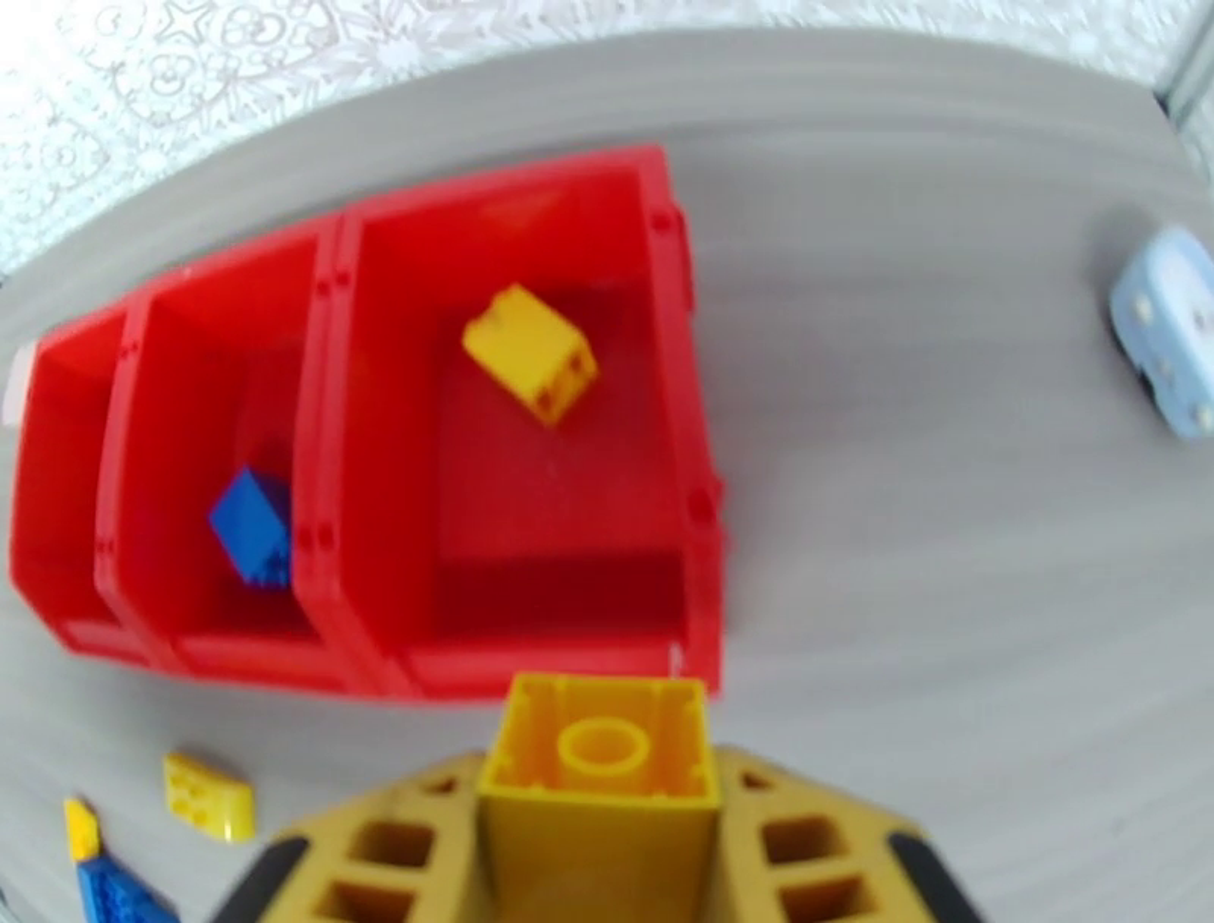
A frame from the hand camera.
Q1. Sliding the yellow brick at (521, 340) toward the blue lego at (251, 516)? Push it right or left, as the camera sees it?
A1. left

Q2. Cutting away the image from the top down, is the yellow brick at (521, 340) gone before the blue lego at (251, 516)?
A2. yes

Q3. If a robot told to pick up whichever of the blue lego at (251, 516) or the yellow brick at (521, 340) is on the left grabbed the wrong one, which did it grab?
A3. the yellow brick

